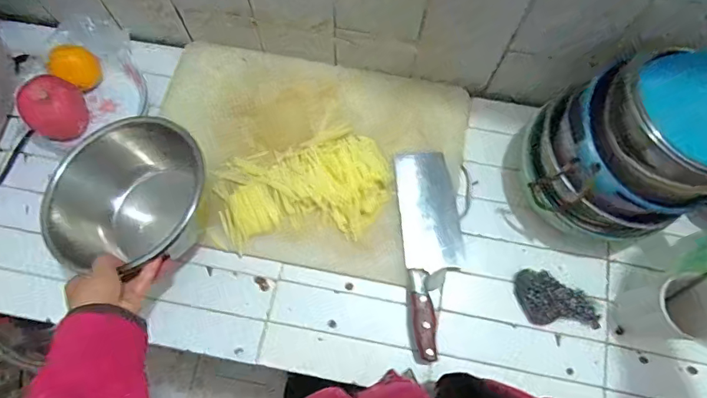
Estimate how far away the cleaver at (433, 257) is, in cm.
64.7
